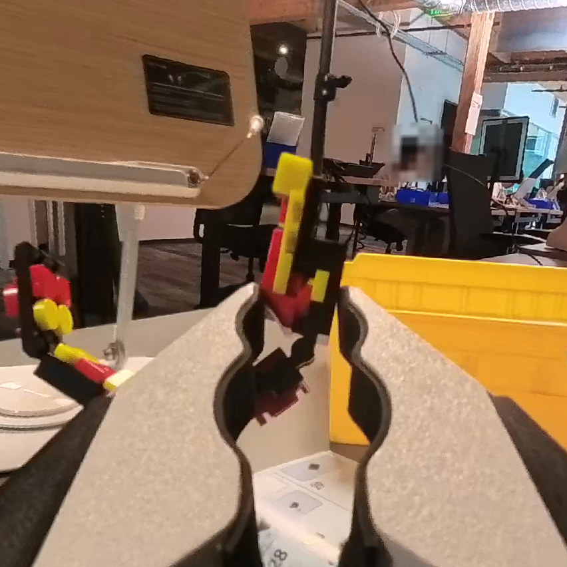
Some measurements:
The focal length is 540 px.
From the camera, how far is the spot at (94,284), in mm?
Around 2761 mm.
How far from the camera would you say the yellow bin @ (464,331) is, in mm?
That's 328 mm.
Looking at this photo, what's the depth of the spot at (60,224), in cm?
I'd say 470 cm.
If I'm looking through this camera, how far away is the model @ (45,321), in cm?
The camera is 14 cm from the model @ (45,321).
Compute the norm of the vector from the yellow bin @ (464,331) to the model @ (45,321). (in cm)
Approximately 26 cm.
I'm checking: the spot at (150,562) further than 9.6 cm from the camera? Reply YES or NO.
NO
